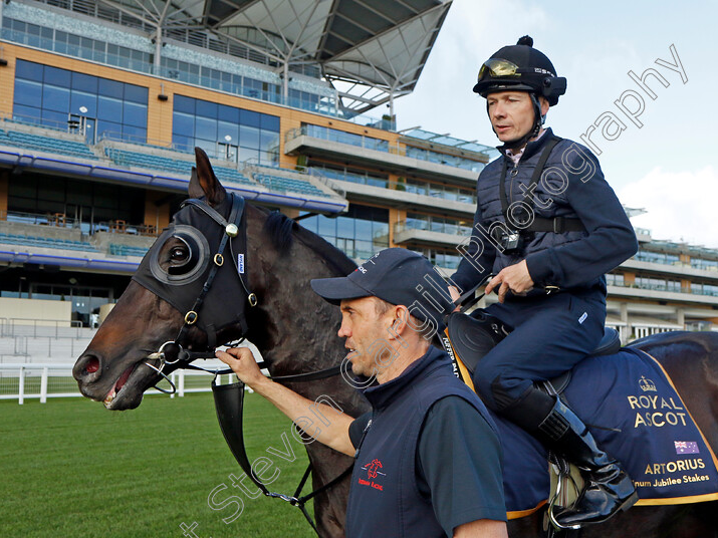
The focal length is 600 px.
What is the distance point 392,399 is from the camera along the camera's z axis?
153cm

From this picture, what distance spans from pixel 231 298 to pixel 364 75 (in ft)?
140

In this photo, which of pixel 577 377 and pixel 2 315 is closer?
pixel 577 377

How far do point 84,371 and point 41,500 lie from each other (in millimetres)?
3955

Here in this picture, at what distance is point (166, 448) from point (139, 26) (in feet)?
110

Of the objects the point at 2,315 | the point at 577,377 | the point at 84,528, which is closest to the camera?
the point at 577,377

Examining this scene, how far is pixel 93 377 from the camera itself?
2201 mm

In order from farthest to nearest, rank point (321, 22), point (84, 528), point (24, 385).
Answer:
point (321, 22), point (24, 385), point (84, 528)

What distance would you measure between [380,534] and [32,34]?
115ft

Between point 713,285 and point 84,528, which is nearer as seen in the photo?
point 84,528

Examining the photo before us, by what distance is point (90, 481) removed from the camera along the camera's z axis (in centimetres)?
604

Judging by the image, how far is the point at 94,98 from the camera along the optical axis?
30210 millimetres

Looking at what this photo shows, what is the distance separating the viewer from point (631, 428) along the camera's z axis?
2.29 meters

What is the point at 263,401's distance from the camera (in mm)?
15162

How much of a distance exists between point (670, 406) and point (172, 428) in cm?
860

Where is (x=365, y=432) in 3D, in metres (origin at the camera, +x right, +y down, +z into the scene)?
(0.02, 0.49, 1.78)

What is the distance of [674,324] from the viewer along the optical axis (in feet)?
168

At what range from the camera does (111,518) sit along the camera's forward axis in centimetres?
483

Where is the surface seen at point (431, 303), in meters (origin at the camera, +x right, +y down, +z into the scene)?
(0.19, 0.09, 1.59)

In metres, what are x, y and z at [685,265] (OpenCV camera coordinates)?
(29.51, -0.32, 54.22)

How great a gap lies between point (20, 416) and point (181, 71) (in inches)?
1055

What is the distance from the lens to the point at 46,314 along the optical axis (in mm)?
25819

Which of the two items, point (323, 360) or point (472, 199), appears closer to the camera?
point (323, 360)
